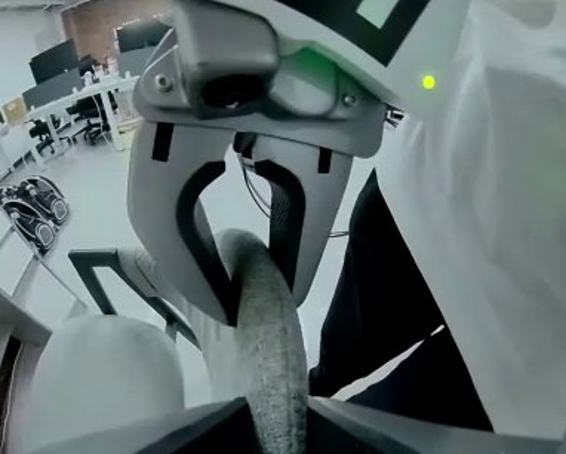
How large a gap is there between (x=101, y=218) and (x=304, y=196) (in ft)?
5.859

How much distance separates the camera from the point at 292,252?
116 mm

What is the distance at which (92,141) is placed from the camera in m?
2.514

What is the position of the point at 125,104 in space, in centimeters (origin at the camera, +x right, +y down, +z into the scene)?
(-164.4, -143.5, 209.0)

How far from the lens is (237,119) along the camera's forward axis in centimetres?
8.7

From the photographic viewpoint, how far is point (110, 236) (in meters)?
1.222

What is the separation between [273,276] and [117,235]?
1.535 metres

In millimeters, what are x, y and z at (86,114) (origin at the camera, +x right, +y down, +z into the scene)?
(-2380, -1589, 2239)

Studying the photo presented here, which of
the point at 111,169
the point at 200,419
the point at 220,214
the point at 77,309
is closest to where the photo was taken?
the point at 200,419

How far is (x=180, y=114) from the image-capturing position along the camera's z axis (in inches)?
3.12

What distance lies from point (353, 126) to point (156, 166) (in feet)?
0.278

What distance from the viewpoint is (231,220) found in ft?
4.423

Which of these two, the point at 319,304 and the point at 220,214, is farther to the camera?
the point at 220,214

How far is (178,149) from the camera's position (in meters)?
0.083

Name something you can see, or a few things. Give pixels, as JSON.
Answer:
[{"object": "backrest", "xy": [271, 353]}]

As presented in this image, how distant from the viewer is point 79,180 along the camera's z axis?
176.0 cm

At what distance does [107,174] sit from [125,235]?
1030 mm

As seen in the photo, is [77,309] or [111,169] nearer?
[77,309]
